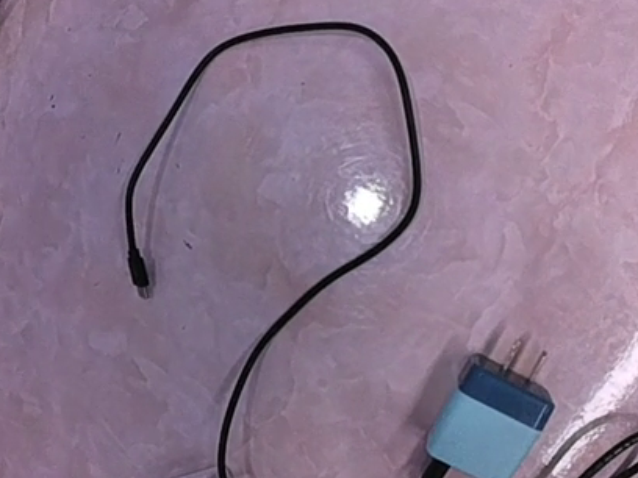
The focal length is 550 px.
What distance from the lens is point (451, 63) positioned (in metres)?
0.241

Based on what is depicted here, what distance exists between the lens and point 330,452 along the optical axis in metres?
0.254

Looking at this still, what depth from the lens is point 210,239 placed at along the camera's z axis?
0.268 meters

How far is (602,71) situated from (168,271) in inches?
9.18

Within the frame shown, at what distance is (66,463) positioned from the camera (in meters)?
0.292

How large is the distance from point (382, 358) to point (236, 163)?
4.56 inches

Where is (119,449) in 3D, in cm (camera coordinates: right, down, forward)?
(-11.2, 11.8, 28.2)

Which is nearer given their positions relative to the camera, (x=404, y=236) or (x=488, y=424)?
(x=488, y=424)

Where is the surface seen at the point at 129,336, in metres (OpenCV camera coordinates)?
(-0.101, 0.052, 0.280)

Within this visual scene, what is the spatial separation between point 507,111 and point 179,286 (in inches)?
7.06

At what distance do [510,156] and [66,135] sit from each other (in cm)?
23.7

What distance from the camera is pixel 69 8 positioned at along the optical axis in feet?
0.959

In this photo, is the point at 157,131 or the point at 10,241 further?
the point at 10,241

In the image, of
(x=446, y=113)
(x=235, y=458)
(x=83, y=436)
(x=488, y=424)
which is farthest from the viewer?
(x=83, y=436)

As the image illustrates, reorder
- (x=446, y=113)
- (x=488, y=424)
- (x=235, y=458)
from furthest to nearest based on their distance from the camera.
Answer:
(x=235, y=458)
(x=446, y=113)
(x=488, y=424)

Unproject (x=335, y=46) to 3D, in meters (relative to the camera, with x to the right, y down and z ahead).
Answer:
(0.008, -0.092, 0.254)

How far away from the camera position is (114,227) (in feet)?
0.926

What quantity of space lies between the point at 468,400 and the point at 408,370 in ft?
0.127

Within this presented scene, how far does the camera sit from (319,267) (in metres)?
0.255

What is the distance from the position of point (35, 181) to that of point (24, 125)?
0.037m

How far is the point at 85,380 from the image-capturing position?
0.287 m

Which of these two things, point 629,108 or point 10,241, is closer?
point 629,108

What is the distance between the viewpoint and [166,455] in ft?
0.902
